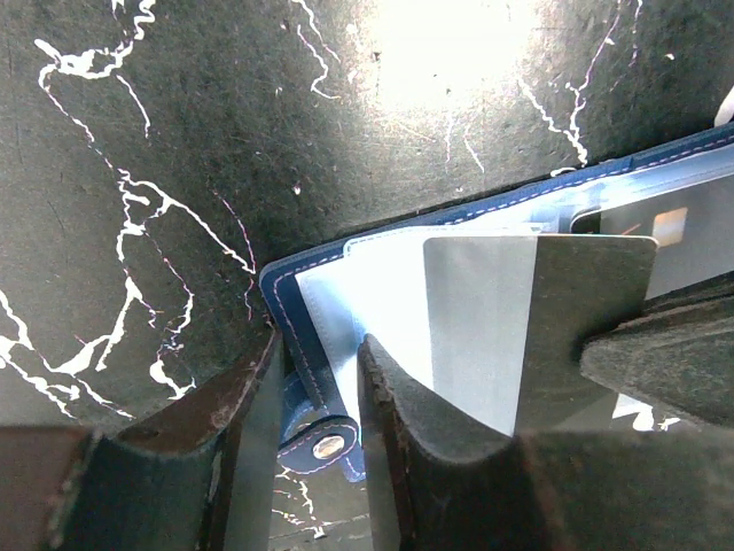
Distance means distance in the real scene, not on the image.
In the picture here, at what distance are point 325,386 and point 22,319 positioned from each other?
0.088 m

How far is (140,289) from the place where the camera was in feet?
0.421

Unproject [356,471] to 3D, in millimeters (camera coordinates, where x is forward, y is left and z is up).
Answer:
(190, 4, -75)

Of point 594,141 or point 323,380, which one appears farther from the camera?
point 323,380

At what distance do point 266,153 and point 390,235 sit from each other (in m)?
0.038

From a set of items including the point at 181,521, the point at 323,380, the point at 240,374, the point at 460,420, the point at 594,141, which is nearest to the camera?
the point at 181,521

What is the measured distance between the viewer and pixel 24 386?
140 millimetres

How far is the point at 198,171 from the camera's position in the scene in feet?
0.370

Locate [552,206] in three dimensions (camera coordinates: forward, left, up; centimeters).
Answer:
(13.2, -4.7, 1.8)

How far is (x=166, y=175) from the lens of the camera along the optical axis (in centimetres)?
11.1

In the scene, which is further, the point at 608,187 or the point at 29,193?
the point at 608,187

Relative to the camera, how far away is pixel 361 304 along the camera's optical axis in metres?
0.139

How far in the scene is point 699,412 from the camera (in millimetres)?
122

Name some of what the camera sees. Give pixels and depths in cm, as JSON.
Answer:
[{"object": "credit card", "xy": [548, 309], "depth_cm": 14.2}]

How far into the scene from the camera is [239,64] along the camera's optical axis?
10.1 centimetres

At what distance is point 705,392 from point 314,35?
0.118 m

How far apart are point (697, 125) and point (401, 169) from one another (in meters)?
0.077

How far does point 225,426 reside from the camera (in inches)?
2.98
